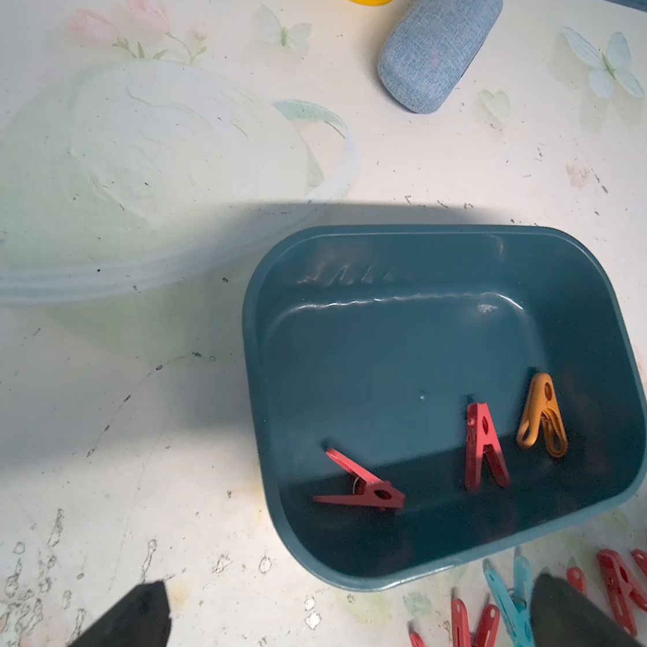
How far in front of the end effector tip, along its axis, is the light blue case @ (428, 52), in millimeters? Looks like 297 millimeters.
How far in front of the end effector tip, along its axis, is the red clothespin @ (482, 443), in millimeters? Looks like 150 millimeters.
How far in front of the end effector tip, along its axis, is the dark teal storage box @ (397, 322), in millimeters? Looks like 194 millimeters.
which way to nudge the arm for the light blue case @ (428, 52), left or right Confirmed: right.
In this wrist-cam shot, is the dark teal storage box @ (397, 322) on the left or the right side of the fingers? From what I can see, right.
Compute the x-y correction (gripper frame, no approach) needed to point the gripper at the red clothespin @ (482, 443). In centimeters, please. You'd move 9.1 centimeters right and 7.6 centimeters down.
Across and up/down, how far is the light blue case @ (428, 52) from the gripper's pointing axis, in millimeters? You'd move 60 millimeters right and 151 millimeters up.
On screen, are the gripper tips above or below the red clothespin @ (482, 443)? The gripper tips appear below the red clothespin @ (482, 443) in the picture.
